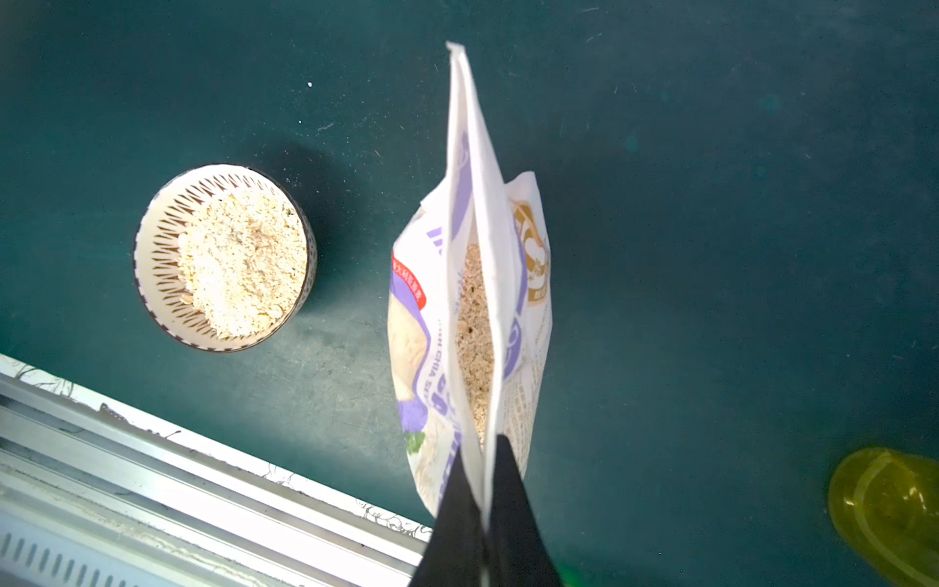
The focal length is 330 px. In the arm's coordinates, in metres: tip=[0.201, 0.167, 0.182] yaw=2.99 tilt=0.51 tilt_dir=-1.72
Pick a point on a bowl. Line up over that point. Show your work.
Bowl: pixel (207, 182)
Spot straight below the gripper: (471, 357)
Error right in the image ≈ -0.182 m
Error up in the image ≈ 0.117 m
Image right, in the arm's axes = (cos(yaw), sin(yaw)) = (cos(2.99), sin(2.99)) = (-0.989, 0.151)
Image up, in the arm's axes = (-sin(yaw), cos(yaw)) = (-0.151, -0.989)
Move = error right × image right + error up × image up = -0.182 × (-0.989, 0.151) + 0.117 × (-0.151, -0.989) = (0.162, -0.143) m
Target = tip + move = (0.201, 0.167) + (0.162, -0.143) = (0.363, 0.024) m
Length of the move = √(0.162² + (-0.143)²) = 0.216 m
Lined up before moving (within 0.02 m)? 0.216 ≥ 0.02, so no
